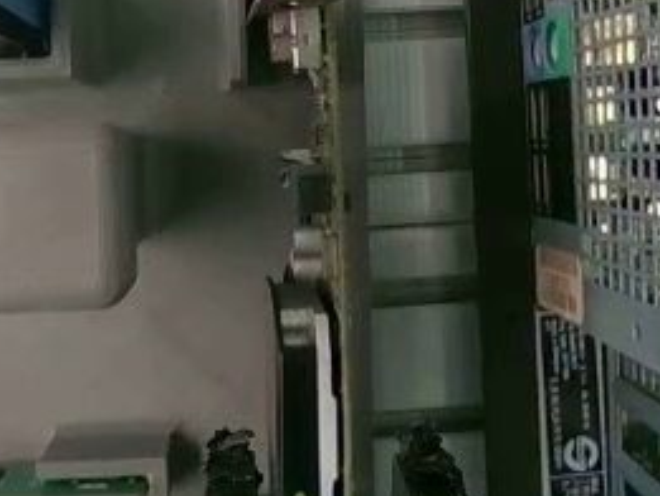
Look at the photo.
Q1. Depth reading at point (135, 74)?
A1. 29 centimeters

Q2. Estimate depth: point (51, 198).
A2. 15 centimeters

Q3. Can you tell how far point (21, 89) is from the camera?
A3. 28 centimeters

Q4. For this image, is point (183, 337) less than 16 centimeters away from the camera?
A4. no

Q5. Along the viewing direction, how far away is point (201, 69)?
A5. 29 centimeters

